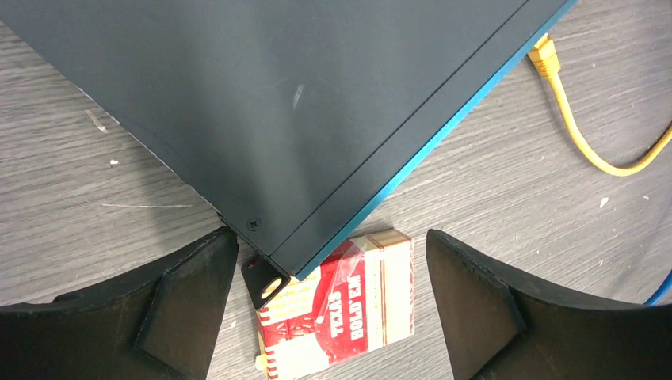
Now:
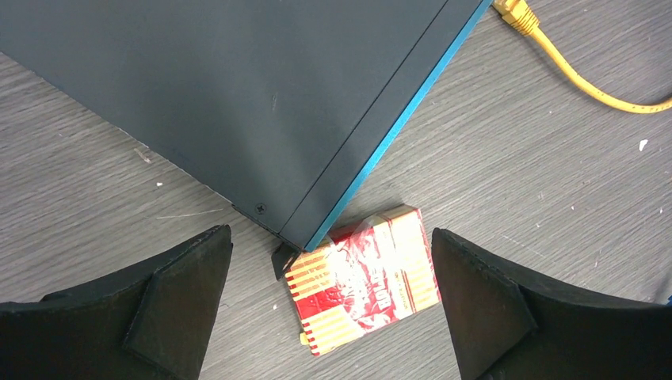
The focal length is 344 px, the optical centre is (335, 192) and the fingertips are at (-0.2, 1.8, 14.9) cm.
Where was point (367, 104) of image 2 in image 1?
[399, 121]
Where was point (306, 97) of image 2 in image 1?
[335, 99]
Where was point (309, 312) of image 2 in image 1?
[276, 339]
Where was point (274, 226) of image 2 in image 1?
[266, 246]
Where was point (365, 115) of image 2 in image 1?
[394, 134]
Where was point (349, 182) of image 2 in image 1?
[360, 207]
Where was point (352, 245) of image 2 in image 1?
[338, 270]
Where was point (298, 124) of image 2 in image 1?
[319, 130]
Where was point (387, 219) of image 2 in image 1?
[379, 246]
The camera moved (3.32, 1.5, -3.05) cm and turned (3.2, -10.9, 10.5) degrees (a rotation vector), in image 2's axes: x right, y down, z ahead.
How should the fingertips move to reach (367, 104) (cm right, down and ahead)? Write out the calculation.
Same point in image 1: (399, 121)
Lens distortion: small
Without the rotation = (399, 121) rotated by (-3.2, 10.9, -10.5) degrees = (455, 121)
Disparity in x = 455 - 367 = 88 px
Pixels from centre = 455 - 335 = 120 px
Depth = (focal length · move right - pixels from centre · move ahead) / disparity = (344 · 3.32 - 120 · (-3.05)) / 88 = (1142.08 - (-366)) / 88 = 1508.08 / 88 = 17.1 cm
Right of the camera = (x - centre x) · depth / focal length = (367 - 335) · 17.1 / 344 = 1.6 cm
Down from the camera = (y - centre y) · depth / focal length = (104 - 192) · 17.1 / 344 = -4.4 cm
Offset = (right, down, depth) - fingertips = (1.6, -4.4, 17.1) - (-0.2, 1.8, 14.9) = (1.8, -6.2, 2.2) cm
Between the fingers? no
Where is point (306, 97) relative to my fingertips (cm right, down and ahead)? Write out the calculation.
Same point in image 1: (335, 99)
Lens distortion: small
Without the rotation = (335, 99) rotated by (-3.2, 10.9, -10.5) degrees = (385, 114)
Disparity in x = 385 - 306 = 79 px
Pixels from centre = 385 - 335 = 50 px
Depth = (focal length · move right - pixels from centre · move ahead) / disparity = (344 · 3.32 - 50 · (-3.05)) / 79 = (1142.08 - (-152.5)) / 79 = 1294.58 / 79 = 16.4 cm
Right of the camera = (x - centre x) · depth / focal length = (306 - 335) · 16.4 / 344 = -1.4 cm
Down from the camera = (y - centre y) · depth / focal length = (97 - 192) · 16.4 / 344 = -4.5 cm
Offset = (right, down, depth) - fingertips = (-1.4, -4.5, 16.4) - (-0.2, 1.8, 14.9) = (-1.2, -6.3, 1.5) cm
Between the fingers? no
